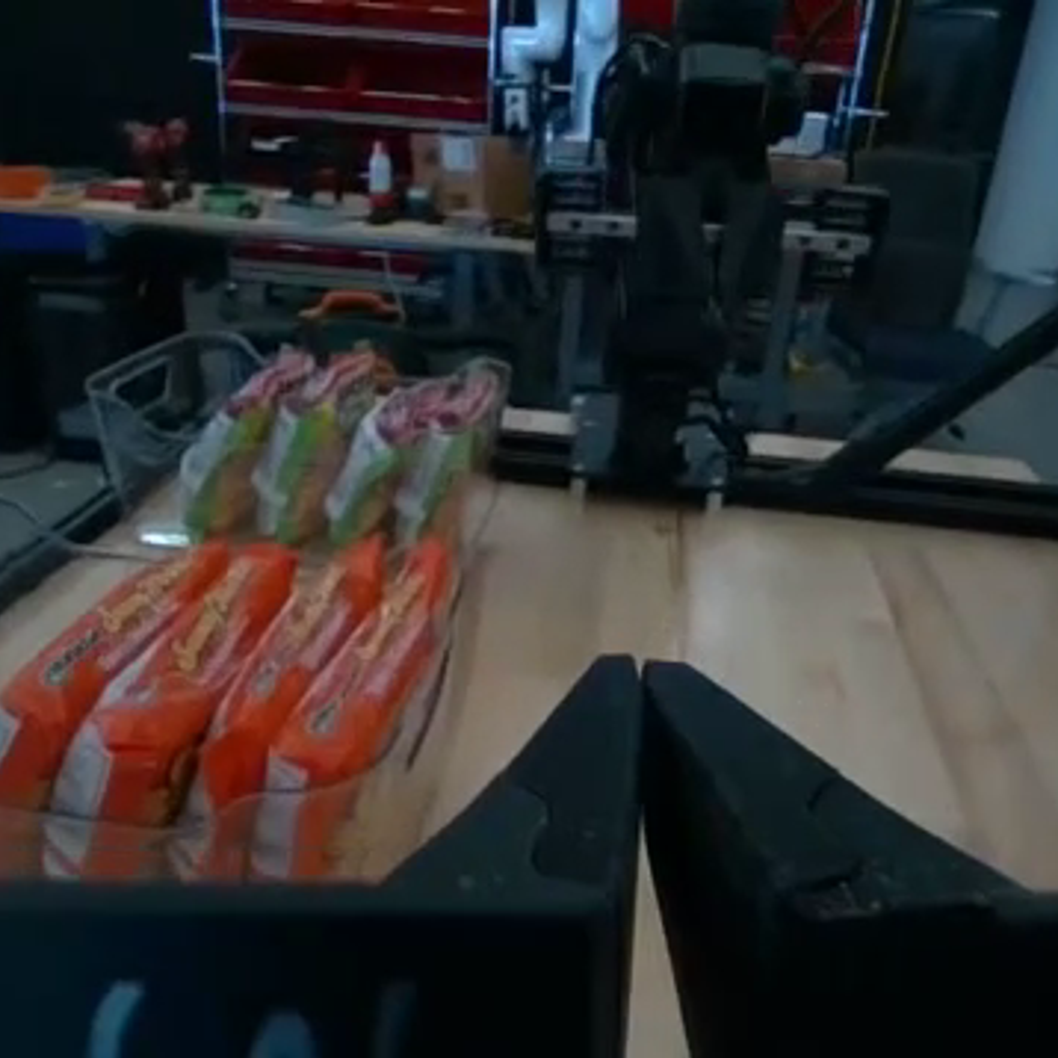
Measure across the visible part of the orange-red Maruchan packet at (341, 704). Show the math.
Real size ≈ 3.0 cm
Edges: (311, 689), (390, 729)
Size in the image = √((390 - 311)² + (729 - 689)²) = 89 px
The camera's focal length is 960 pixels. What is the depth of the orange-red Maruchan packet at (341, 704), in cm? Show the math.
Distance from the camera = focal length × real size / size in the image = 960 × 3.0 / 89 = 32.4 cm
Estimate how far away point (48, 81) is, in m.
3.583
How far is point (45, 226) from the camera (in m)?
2.920
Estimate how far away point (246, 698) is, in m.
0.308
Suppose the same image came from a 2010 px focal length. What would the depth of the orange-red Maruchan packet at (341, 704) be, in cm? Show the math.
Distance from the camera = focal length × real size / size in the image = 2010 × 3.0 / 89 = 67.8 cm
